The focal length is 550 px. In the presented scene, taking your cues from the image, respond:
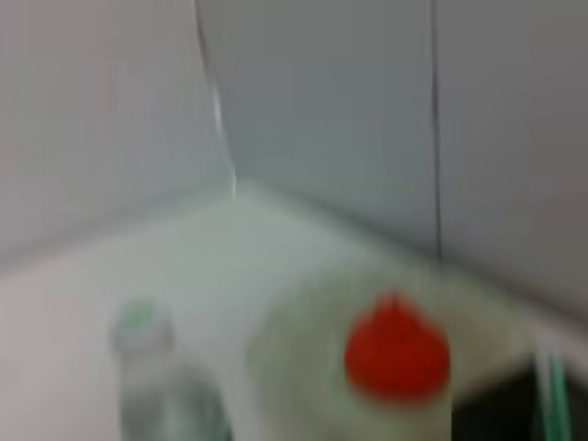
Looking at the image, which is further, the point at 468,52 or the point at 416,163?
the point at 416,163

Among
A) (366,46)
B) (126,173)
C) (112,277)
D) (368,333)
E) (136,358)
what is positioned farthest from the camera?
(126,173)

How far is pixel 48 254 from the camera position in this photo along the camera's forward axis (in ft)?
2.477

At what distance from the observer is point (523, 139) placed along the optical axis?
491mm

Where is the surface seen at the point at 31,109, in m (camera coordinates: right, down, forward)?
(-0.337, -0.141, 0.705)

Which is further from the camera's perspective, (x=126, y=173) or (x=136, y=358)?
(x=126, y=173)

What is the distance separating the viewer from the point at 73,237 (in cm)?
79.4

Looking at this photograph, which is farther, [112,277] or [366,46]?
[112,277]

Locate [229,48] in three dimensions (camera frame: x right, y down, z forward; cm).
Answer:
(-9.7, -23.8, 76.5)

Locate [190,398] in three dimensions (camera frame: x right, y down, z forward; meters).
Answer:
(-0.061, 0.098, 0.309)

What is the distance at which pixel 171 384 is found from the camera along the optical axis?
0.997 feet

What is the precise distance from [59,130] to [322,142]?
34.3cm

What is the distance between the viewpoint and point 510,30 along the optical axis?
45.8 cm

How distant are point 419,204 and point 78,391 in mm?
394

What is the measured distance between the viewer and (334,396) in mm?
446

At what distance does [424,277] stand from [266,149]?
37.2cm

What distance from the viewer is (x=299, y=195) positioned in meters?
0.800

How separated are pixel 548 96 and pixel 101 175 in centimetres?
58.5

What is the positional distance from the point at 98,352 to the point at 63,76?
1.207 feet

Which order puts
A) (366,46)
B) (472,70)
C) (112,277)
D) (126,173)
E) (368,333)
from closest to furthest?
(368,333) → (472,70) → (366,46) → (112,277) → (126,173)

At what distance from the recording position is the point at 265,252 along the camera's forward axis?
27.27 inches

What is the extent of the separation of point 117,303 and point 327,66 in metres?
0.359

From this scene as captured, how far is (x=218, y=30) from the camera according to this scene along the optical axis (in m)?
0.767
